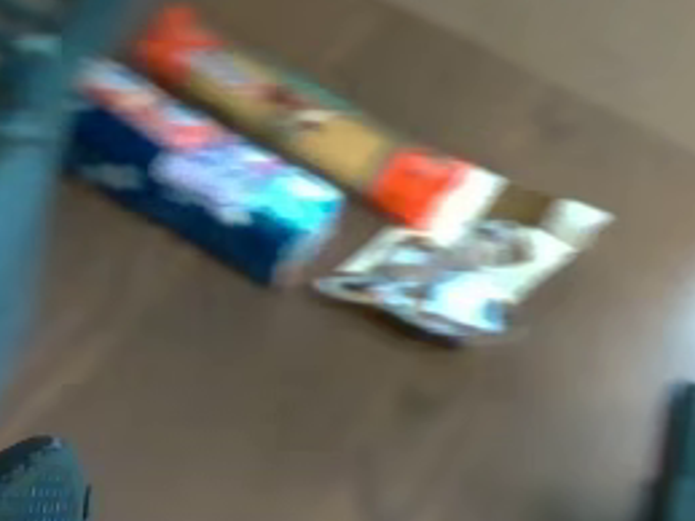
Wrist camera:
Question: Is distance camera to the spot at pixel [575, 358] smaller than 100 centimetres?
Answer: yes

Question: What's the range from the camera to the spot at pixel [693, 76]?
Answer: 87.6 centimetres

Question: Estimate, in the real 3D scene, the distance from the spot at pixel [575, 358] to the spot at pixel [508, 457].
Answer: 11.7 centimetres

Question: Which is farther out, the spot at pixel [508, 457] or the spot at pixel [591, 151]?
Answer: the spot at pixel [591, 151]

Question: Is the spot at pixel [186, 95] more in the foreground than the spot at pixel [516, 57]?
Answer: yes

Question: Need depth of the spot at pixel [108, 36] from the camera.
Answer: 39.1 centimetres

